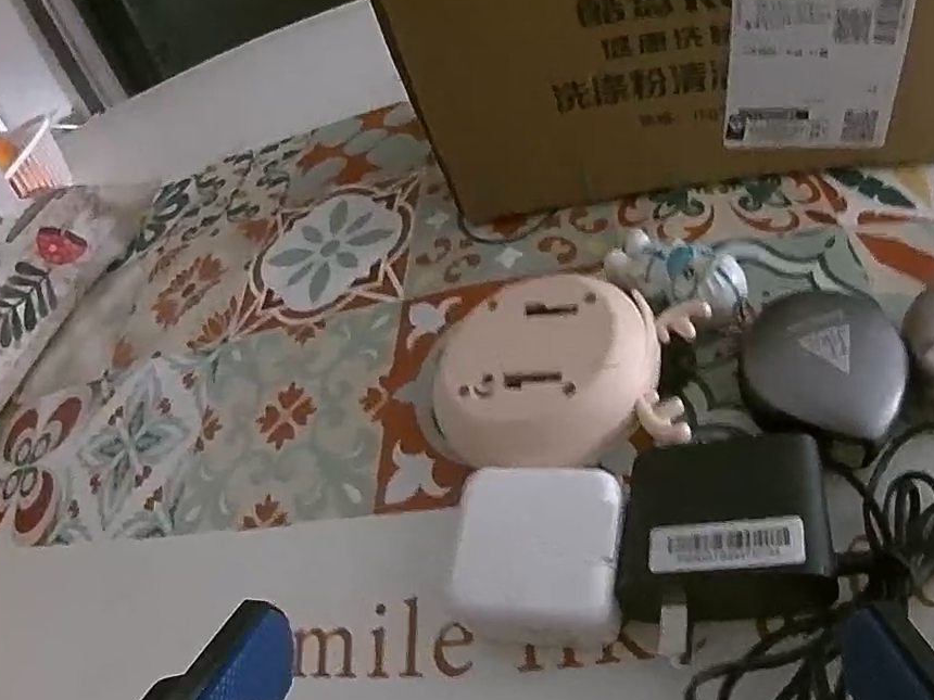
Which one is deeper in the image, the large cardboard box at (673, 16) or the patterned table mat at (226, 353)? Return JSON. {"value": "patterned table mat"}
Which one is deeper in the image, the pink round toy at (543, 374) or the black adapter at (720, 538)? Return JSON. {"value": "pink round toy"}
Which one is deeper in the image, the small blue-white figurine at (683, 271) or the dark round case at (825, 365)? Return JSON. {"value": "small blue-white figurine"}
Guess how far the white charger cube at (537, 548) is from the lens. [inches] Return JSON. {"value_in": 6.7}
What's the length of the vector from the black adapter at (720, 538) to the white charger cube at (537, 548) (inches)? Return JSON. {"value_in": 1.8}
